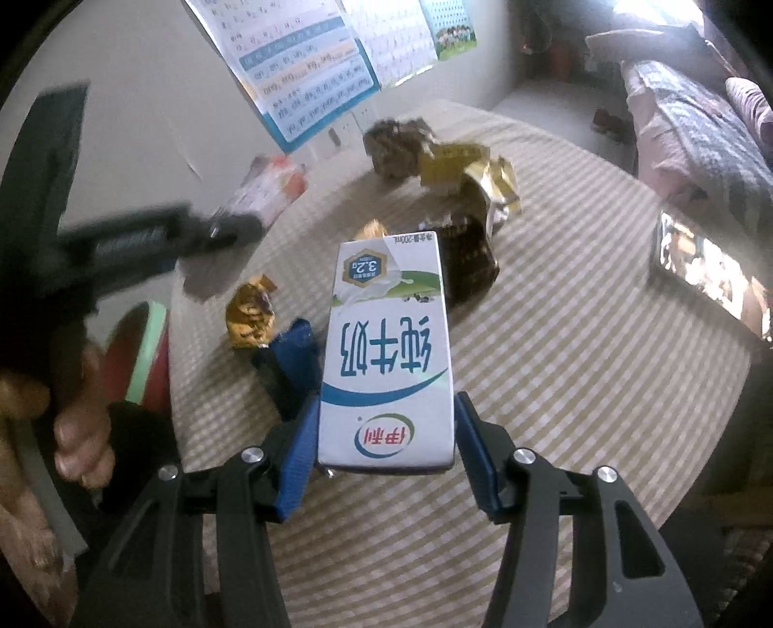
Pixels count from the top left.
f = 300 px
The white milk carton seen at 386,357 lies, in relation to the bin seen at 145,352, on the right side of it in the image.
Left/right direction to push the white milk carton seen at 386,357 to the snack wrapper seen at 270,188: left.
toward the gold wrapper seen at 250,313, the camera-relative depth direction for the white milk carton seen at 386,357: farther
For the snack wrapper seen at 270,188 versus the gold wrapper seen at 250,313 in the camera frame, the vertical direction is up.
the depth move for the snack wrapper seen at 270,188 to reach the gold wrapper seen at 250,313, relative to the camera, is farther
Pushing the white milk carton seen at 386,357 to the bin seen at 145,352 moves it, in depth from the camera, farther
The photo shows the gold wrapper seen at 250,313, relative to the white milk carton seen at 386,357, on the left.
toward the white milk carton seen at 386,357, the camera-relative depth direction for the blue wrapper seen at 290,367: closer
